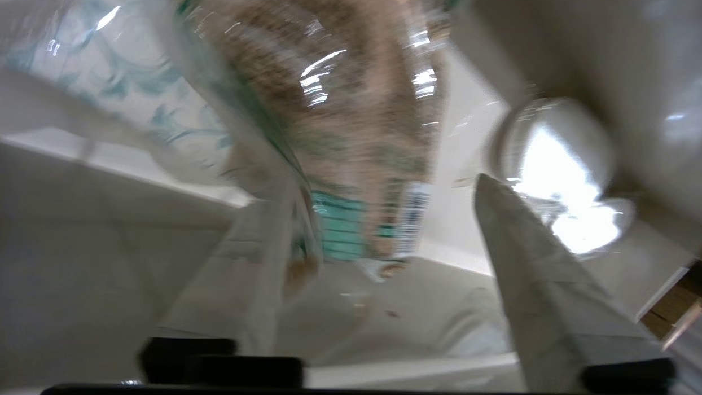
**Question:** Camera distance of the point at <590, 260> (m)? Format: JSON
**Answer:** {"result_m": 0.749}

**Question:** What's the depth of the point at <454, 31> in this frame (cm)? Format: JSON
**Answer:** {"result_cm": 33.7}

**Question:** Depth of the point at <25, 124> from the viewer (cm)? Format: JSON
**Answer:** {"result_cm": 21.0}

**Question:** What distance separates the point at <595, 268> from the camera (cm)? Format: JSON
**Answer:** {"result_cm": 73.9}

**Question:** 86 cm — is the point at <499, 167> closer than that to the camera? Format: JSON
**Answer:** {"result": true}

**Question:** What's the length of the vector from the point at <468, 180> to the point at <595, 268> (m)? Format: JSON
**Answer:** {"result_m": 0.477}

